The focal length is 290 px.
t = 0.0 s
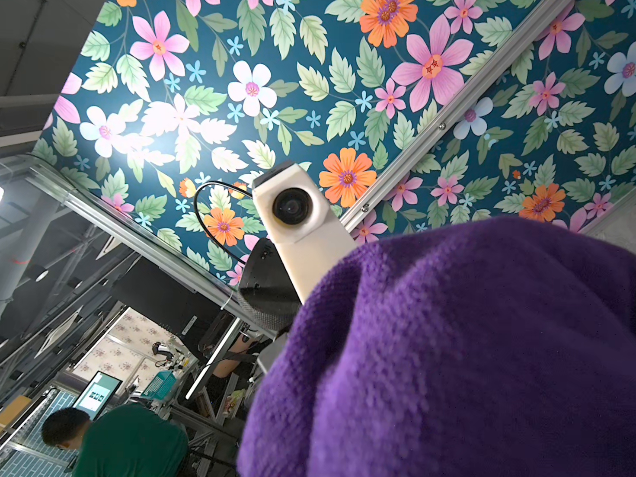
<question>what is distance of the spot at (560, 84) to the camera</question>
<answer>501 mm</answer>
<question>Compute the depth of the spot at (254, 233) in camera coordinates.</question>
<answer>675 mm</answer>
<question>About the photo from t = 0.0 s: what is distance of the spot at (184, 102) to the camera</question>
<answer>559 mm</answer>
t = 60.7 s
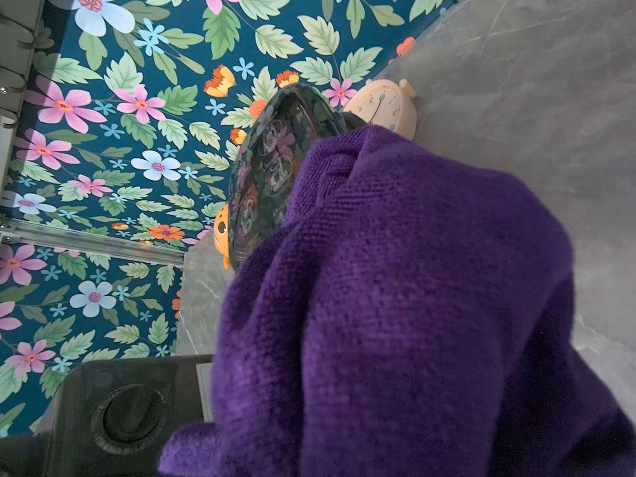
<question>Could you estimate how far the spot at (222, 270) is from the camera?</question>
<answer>720 mm</answer>
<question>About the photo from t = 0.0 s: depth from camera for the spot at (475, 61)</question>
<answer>487 mm</answer>
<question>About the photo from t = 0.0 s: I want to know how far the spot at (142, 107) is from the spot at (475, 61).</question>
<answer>619 mm</answer>
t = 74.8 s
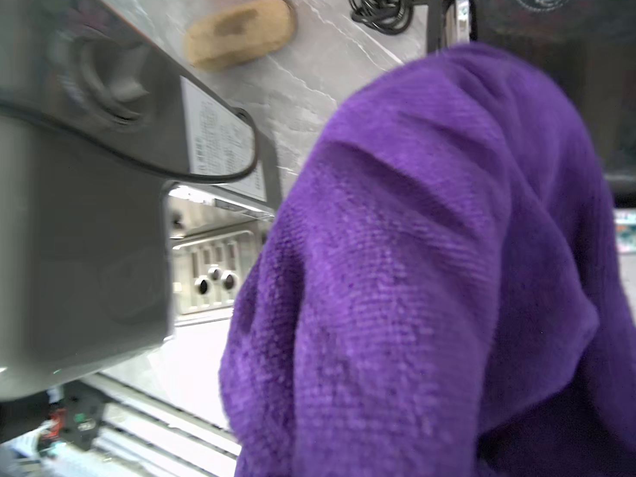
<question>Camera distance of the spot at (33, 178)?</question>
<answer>139 mm</answer>
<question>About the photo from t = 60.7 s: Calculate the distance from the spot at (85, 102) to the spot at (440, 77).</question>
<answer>568 mm</answer>
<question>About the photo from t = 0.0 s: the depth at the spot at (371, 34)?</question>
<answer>485 mm</answer>
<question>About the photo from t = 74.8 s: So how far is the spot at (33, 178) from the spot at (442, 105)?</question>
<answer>171 mm</answer>
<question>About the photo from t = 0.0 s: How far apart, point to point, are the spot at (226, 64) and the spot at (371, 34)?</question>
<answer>260 mm</answer>
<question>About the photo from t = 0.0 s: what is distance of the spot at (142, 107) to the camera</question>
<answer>570 mm</answer>
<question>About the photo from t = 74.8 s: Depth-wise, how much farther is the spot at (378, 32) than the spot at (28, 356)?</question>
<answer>234 mm</answer>
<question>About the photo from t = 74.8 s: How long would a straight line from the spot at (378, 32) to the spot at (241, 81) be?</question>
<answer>201 mm</answer>
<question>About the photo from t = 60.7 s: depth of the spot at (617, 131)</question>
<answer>230 mm</answer>
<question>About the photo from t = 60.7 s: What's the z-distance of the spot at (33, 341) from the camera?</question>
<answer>713 mm</answer>
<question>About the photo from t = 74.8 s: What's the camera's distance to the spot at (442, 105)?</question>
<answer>63 mm</answer>
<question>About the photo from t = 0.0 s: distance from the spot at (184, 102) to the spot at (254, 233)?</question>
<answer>276 mm</answer>
